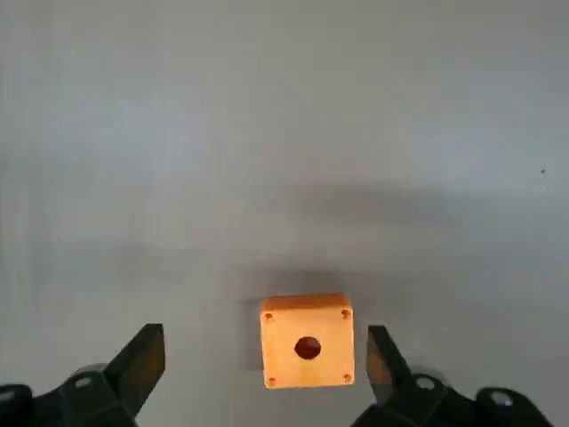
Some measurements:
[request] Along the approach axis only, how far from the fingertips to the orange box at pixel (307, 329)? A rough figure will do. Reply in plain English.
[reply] In the gripper's forward direction, the gap from the tips to the orange box at pixel (307, 329) measures 12 centimeters.
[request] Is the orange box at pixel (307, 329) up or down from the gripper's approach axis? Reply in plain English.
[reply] For pointing at the orange box at pixel (307, 329), the required vertical shift in the gripper's own frame is down.
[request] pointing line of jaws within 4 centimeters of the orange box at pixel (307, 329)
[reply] Nope
